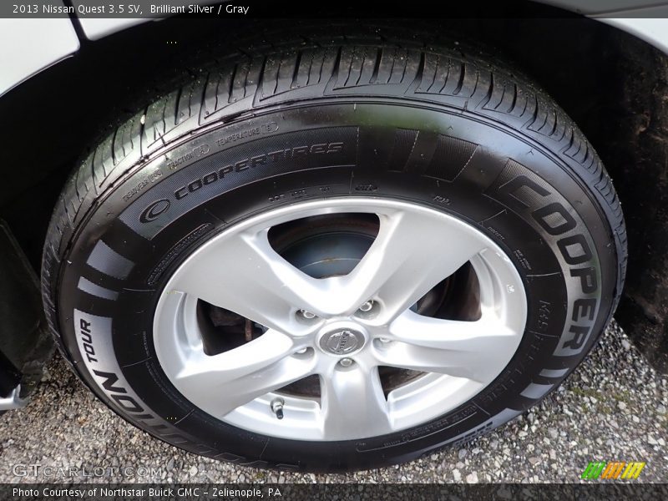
From where the picture was taken, the wheel spoke at <251, 282> is about 93.3 centimeters away.
The actual distance between the silver five-spoke rim at <339, 325> and the wheel spoke at <251, 282> is close to 12.4 centimeters.
Measured from the camera, the wheel center cap is 99.8 centimeters away.
